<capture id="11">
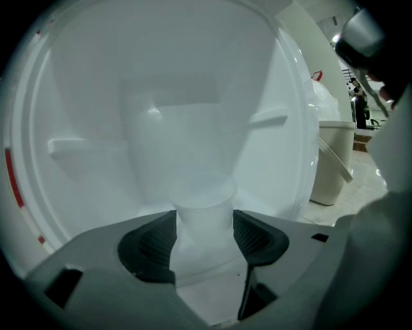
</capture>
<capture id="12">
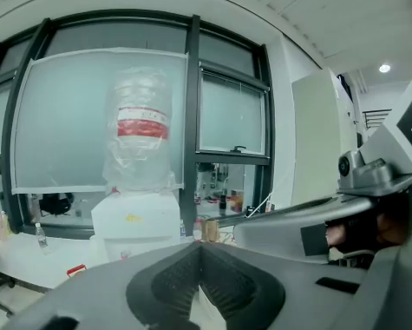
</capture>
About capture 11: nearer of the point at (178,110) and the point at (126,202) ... The point at (126,202).
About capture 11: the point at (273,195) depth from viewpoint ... 12.0 centimeters.
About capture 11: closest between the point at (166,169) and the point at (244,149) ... The point at (244,149).
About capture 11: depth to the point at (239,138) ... 16.1 centimeters.
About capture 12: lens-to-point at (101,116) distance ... 80.1 centimeters.
